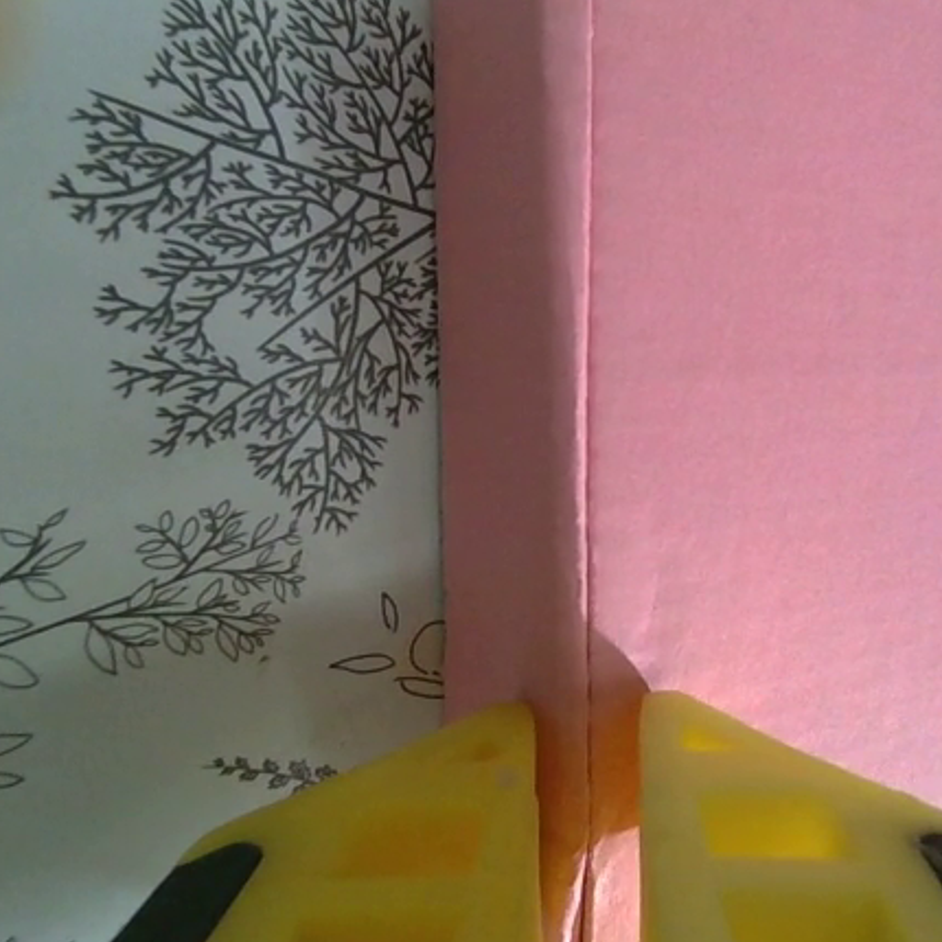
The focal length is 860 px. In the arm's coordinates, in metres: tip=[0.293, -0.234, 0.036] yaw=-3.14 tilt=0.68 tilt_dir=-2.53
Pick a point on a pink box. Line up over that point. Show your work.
Pink box: pixel (855, 299)
Where the gripper would land: (589, 745)
Gap right in the picture ≈ 0.045 m
Gap up in the picture ≈ 0.050 m
Picture right, in the arm's axes = (cos(yaw), sin(yaw)) = (cos(-3.14), sin(-3.14)) = (-1.000, -0.002)
Picture up, in the arm's axes = (-sin(yaw), cos(yaw)) = (0.002, -1.000)
Move = gap right * picture right + gap up * picture up = 0.045 * (-1.000, -0.002) + 0.050 * (0.002, -1.000) = (-0.045, -0.050) m
Goal = tip + move = (0.293, -0.234) + (-0.045, -0.050) = (0.248, -0.284) m
Distance to move = sqrt((-0.045)^2 + (-0.050)^2) = 0.067 m
Lined up to begin with (within 0.02 m)? 0.067 >= 0.02, so no
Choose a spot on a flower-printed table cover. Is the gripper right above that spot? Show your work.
Flower-printed table cover: pixel (154, 353)
Where the gripper would land: (589, 745)
Gap right in the picture ≈ -0.039 m
Gap up in the picture ≈ 0.044 m
Picture right, in the arm's axes = (cos(yaw), sin(yaw)) = (cos(-3.14), sin(-3.14)) = (-1.000, -0.002)
Picture up, in the arm's axes = (-sin(yaw), cos(yaw)) = (0.002, -1.000)
Move = gap right * picture right + gap up * picture up = -0.039 * (-1.000, -0.002) + 0.044 * (0.002, -1.000) = (0.039, -0.044) m
Goal = tip + move = (0.293, -0.234) + (0.039, -0.044) = (0.332, -0.278) m
Distance to move = sqrt(0.039^2 + (-0.044)^2) = 0.059 m
Lined up (within 0.02 m)? 0.059 >= 0.02, so no
